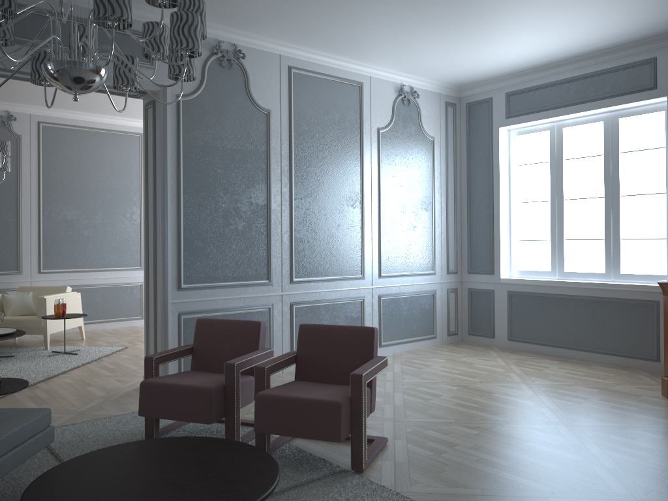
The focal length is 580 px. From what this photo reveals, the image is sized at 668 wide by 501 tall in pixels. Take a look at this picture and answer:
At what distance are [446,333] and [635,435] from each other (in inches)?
117

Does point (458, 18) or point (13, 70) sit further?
point (458, 18)

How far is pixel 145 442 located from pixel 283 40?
340 cm

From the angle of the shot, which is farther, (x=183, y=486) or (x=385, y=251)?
(x=385, y=251)

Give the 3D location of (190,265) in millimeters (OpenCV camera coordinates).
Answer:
(-1066, 184, 4307)

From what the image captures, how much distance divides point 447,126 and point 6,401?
471 centimetres

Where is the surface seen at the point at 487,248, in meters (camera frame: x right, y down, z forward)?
(1.61, 0.09, 6.06)

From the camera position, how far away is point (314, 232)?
16.5 ft

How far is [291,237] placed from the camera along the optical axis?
192 inches

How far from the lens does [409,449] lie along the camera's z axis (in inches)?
119

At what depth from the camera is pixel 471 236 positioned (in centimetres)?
621

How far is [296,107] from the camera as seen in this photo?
4.93m

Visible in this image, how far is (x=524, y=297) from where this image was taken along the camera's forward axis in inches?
225

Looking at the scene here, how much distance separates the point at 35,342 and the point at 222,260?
10.9ft

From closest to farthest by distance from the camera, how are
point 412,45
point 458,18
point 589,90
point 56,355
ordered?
point 458,18, point 412,45, point 589,90, point 56,355

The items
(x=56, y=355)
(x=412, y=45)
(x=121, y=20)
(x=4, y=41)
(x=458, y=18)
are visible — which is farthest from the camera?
(x=56, y=355)

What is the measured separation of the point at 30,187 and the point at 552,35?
19.5 feet

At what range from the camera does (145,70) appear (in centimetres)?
410

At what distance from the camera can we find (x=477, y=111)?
615 cm

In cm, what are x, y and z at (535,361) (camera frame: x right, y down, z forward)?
(182, 109, 523)

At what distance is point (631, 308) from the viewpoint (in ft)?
16.2

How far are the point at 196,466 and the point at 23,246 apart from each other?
5702mm

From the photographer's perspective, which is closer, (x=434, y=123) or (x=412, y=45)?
(x=412, y=45)
